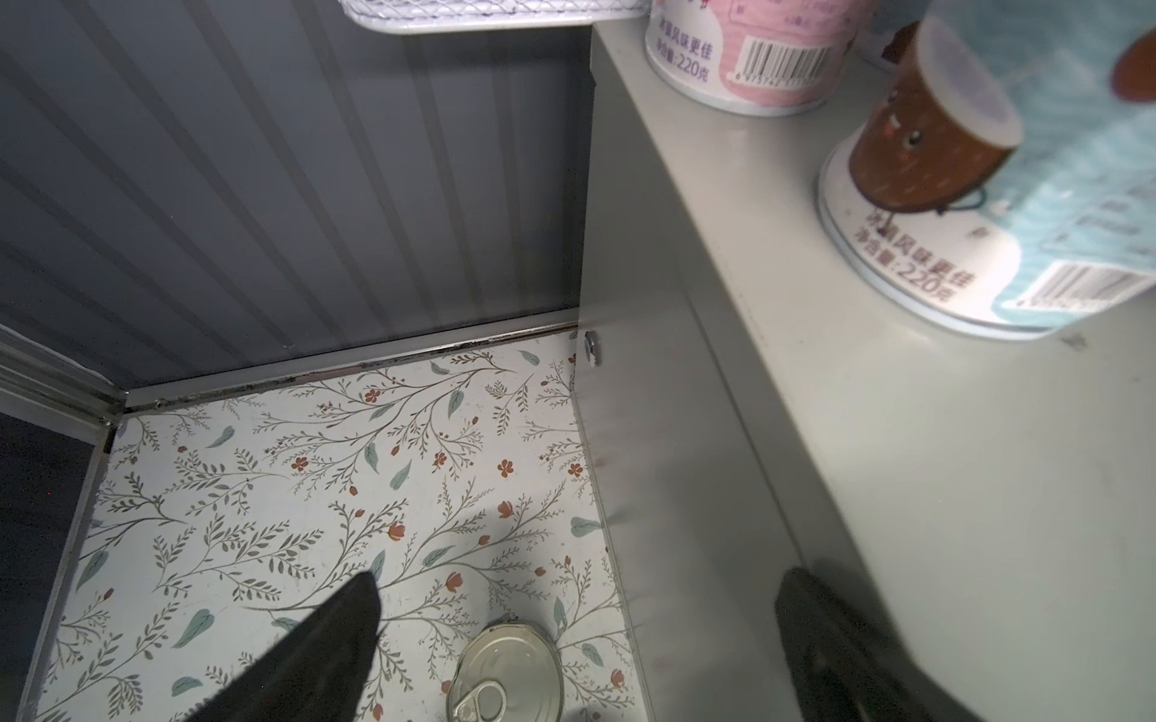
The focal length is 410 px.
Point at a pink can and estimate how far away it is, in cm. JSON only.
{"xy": [752, 56], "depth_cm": 12.7}
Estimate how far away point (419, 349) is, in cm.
49.8
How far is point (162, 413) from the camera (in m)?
0.44
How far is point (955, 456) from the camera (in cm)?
8.7
